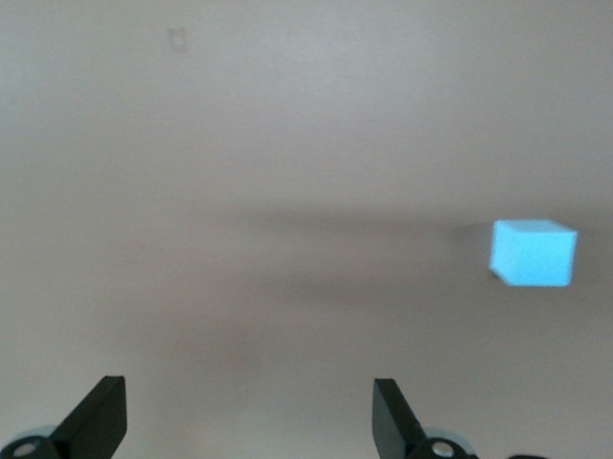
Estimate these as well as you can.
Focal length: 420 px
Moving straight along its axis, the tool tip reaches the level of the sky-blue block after 0.290 metres.
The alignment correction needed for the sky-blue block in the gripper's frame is 0.286 metres right and 0.012 metres up.
